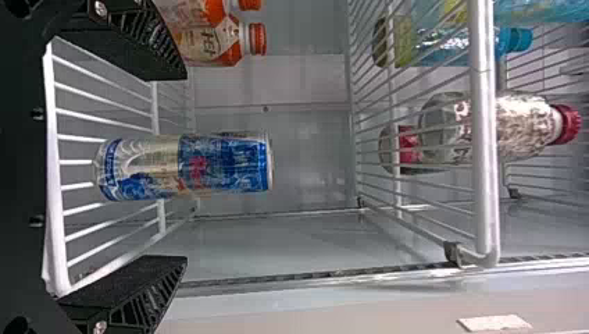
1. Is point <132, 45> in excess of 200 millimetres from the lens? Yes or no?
no
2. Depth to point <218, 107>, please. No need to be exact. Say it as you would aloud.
five hundred seventeen millimetres
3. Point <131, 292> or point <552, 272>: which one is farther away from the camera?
point <552, 272>
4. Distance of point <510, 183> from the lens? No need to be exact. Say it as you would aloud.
five hundred forty-three millimetres
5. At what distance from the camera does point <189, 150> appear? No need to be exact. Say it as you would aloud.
two hundred twenty-nine millimetres
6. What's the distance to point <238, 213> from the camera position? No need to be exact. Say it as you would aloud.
five hundred twenty-one millimetres
